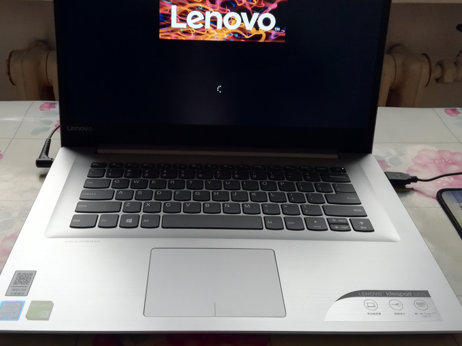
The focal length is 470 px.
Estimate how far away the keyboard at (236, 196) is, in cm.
46.8
